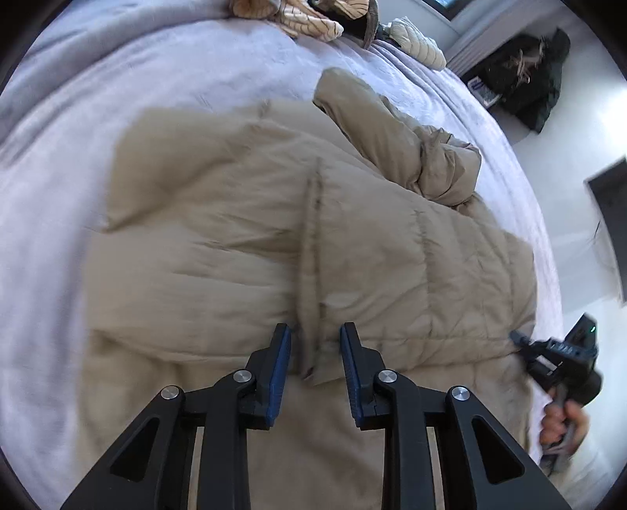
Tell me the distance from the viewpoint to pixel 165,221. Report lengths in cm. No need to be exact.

12 cm

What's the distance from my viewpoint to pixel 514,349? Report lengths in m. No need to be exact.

0.22 m

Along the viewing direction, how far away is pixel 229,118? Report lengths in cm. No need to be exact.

14 cm

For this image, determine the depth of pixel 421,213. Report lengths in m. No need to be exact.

0.18 m

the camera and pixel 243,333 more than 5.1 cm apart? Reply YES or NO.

YES

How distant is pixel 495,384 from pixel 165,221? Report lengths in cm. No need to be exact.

36 cm

